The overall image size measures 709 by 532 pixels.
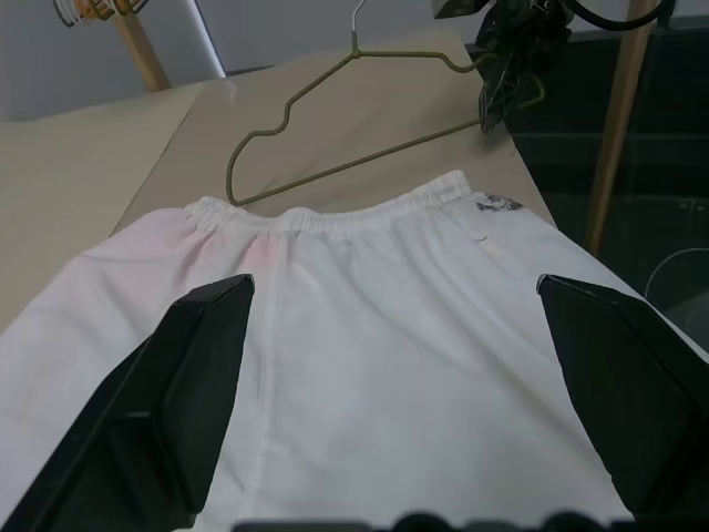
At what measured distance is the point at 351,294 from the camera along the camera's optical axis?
0.913 ft

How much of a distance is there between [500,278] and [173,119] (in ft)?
1.719

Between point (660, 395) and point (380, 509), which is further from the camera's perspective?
point (380, 509)

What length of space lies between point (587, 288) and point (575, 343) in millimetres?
11

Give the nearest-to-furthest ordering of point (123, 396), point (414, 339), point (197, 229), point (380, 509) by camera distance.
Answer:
point (123, 396) → point (380, 509) → point (414, 339) → point (197, 229)

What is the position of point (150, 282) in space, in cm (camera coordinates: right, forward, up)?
(-14.4, 31.2, -1.1)

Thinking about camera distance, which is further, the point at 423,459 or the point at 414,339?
the point at 414,339

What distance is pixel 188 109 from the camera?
2.032 ft

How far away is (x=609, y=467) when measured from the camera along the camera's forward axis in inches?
3.06

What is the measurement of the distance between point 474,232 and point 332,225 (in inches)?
4.12

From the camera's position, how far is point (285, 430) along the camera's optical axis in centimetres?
22.0

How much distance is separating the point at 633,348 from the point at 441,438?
0.513 feet

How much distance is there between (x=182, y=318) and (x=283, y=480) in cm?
15.7

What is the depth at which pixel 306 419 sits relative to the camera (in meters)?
0.224

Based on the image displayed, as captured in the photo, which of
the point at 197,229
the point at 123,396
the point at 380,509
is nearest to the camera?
the point at 123,396

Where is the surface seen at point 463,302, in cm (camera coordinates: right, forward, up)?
(6.6, 25.8, -2.1)

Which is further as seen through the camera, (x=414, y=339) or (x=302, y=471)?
(x=414, y=339)

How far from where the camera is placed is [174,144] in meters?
0.538

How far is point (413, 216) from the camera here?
315 mm

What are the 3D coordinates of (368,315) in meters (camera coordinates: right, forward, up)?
(0.010, 0.265, -0.030)

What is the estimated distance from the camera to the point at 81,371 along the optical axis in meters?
0.266

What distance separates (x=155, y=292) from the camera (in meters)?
0.305

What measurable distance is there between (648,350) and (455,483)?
15.3 centimetres
